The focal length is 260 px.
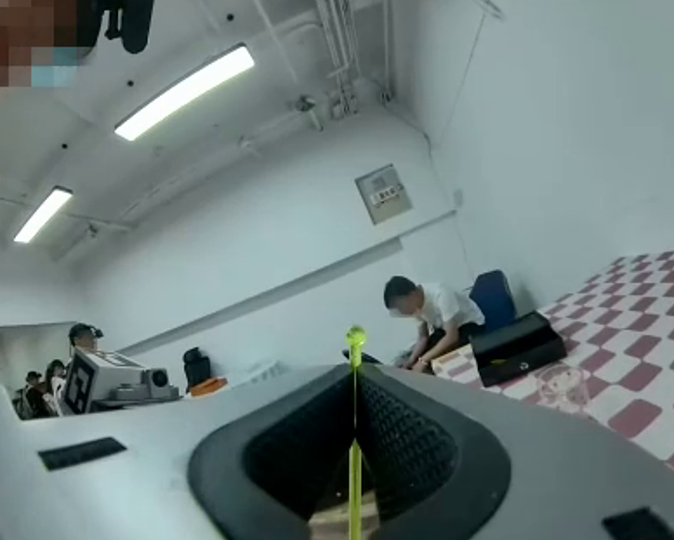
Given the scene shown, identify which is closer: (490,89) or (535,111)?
(535,111)

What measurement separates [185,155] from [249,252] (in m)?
1.362

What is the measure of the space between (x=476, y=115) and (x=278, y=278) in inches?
96.08

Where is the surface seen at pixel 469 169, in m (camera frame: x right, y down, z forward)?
(1.132, -0.843, 1.967)

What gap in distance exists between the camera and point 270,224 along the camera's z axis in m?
2.911

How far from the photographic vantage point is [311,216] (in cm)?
282.9

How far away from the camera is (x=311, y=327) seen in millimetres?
2913

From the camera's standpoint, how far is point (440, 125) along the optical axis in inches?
81.97

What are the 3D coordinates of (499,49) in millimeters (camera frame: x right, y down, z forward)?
(821, -1107, 913)

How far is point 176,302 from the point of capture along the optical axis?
3.154 meters

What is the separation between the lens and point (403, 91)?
241.7 cm

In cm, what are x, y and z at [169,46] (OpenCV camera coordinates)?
(-138.6, -171.8, 146.4)

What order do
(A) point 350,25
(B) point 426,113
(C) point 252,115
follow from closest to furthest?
(A) point 350,25
(B) point 426,113
(C) point 252,115

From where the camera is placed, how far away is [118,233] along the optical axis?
334.3cm

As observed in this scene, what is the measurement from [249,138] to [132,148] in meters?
1.328

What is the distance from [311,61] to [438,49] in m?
1.291

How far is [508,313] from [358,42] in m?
2.725

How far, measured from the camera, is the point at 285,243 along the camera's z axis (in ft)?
9.468

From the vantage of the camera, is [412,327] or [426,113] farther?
[412,327]

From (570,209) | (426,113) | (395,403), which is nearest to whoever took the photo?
(395,403)

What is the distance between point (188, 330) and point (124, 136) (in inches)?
94.74

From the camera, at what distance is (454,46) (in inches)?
48.37

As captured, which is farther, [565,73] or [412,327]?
[412,327]
